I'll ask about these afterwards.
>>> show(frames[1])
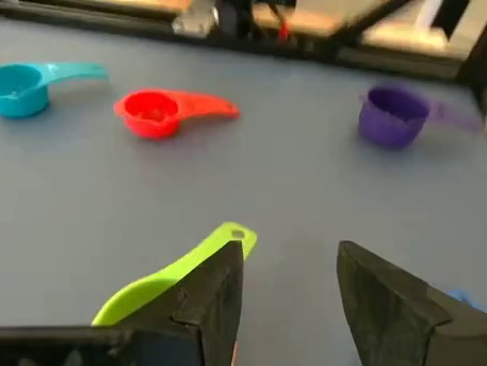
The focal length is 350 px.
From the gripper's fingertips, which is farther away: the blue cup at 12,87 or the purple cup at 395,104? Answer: the blue cup
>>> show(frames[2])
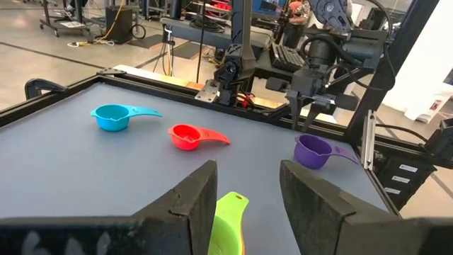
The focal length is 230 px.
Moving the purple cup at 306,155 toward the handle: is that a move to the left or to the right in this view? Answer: left
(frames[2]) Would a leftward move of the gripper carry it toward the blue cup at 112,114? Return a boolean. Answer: true
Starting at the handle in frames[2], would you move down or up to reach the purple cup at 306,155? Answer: down
